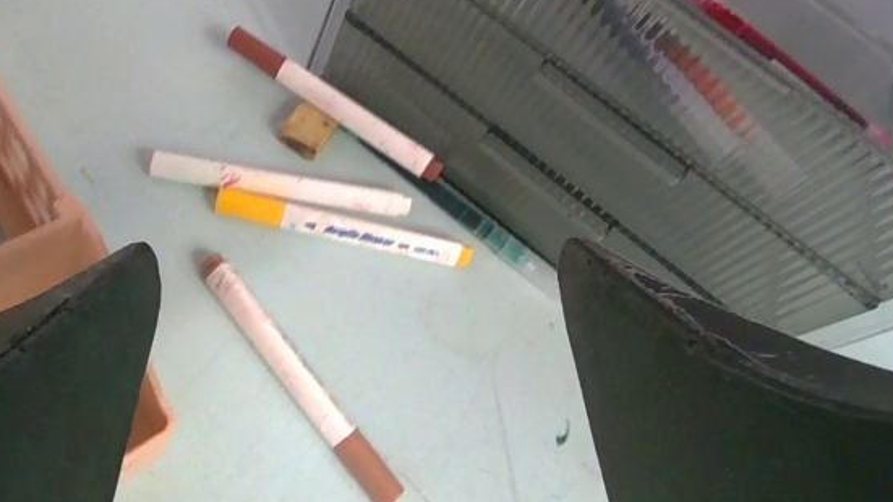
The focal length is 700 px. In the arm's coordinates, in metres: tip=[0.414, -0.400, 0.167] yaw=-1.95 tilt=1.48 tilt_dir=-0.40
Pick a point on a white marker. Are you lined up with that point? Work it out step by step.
White marker: at (180, 169)
Spot straight below the gripper: (243, 427)
Error right in the image ≈ -0.040 m
Error up in the image ≈ 0.107 m
Image right, in the arm's axes = (cos(yaw), sin(yaw)) = (cos(-1.95), sin(-1.95)) = (-0.370, -0.929)
Image up, in the arm's axes = (-sin(yaw), cos(yaw)) = (0.929, -0.370)
Move = error right × image right + error up × image up = -0.040 × (-0.370, -0.929) + 0.107 × (0.929, -0.370) = (0.114, -0.002) m
Goal = tip + move = (0.414, -0.400) + (0.114, -0.002) = (0.528, -0.402) m
Length of the move = √(0.114² + (-0.002)²) = 0.114 m
Lined up (within 0.02 m)? 0.114 ≥ 0.02, so no
